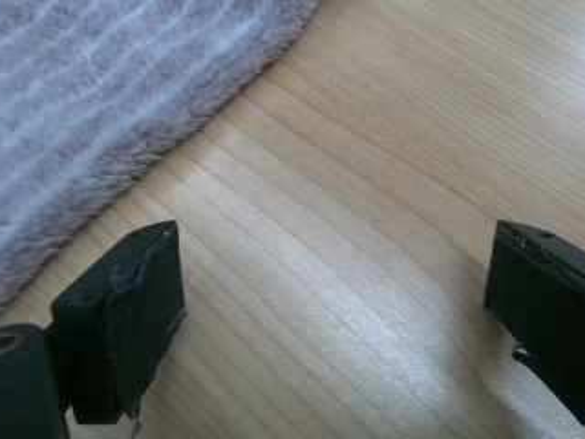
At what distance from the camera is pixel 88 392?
6.5 cm

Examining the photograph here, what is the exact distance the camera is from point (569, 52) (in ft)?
0.463

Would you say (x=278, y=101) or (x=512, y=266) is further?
(x=278, y=101)

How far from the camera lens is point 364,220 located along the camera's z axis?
0.117m

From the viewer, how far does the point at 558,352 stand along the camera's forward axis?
0.069m

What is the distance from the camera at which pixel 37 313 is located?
0.110 meters

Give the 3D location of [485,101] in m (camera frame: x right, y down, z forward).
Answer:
(0.066, -0.040, 0.133)

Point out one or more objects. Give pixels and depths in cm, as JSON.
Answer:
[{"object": "towel", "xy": [48, 110], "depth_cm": 13.8}]

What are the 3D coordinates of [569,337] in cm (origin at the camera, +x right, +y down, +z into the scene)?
(4.7, 2.0, 6.6)

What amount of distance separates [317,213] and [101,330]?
70mm

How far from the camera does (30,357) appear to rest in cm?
5.5

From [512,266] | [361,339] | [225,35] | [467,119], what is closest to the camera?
[512,266]

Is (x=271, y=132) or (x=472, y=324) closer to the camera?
(x=472, y=324)

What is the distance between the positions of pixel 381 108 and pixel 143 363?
105 mm

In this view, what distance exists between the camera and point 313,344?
4.06 inches

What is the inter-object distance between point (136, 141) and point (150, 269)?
0.069m

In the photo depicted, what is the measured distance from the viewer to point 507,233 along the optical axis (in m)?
0.082

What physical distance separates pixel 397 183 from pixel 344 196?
0.056 feet
